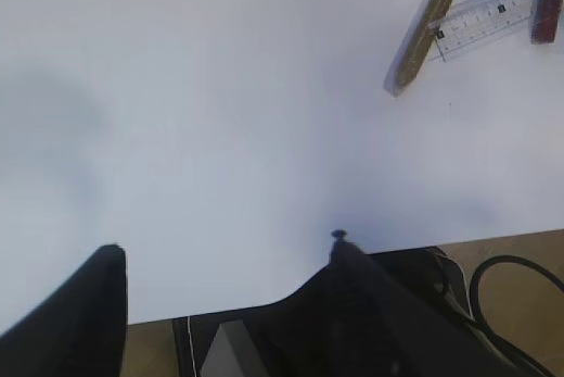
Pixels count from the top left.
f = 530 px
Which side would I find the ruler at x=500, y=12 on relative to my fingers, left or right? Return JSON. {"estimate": "right"}
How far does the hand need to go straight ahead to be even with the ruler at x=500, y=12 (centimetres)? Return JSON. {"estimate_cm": 29.9}
